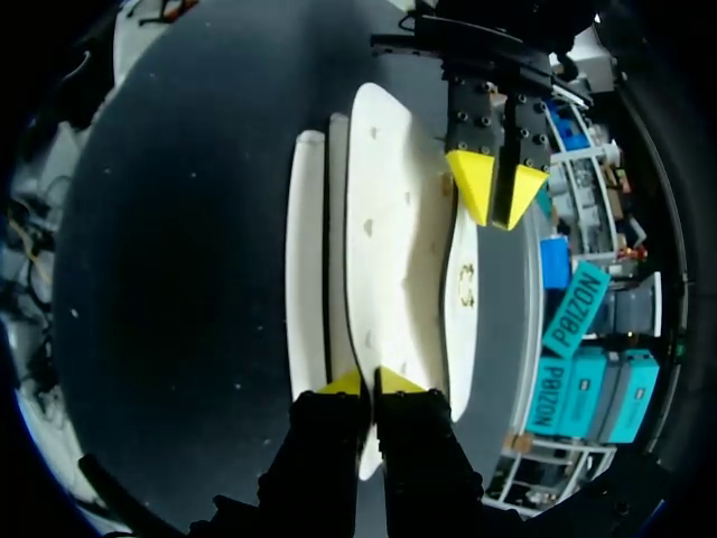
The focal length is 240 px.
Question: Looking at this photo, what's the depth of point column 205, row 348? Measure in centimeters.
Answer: About 9.3 cm.

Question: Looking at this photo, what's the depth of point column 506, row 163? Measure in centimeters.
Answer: About 10.7 cm.

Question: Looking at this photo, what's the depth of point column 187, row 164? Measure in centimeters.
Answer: About 8.6 cm.

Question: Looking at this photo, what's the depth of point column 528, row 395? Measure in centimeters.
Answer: About 70.5 cm.

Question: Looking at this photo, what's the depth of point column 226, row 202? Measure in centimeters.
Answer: About 10.3 cm.

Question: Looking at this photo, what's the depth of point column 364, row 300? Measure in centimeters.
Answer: About 10.2 cm.

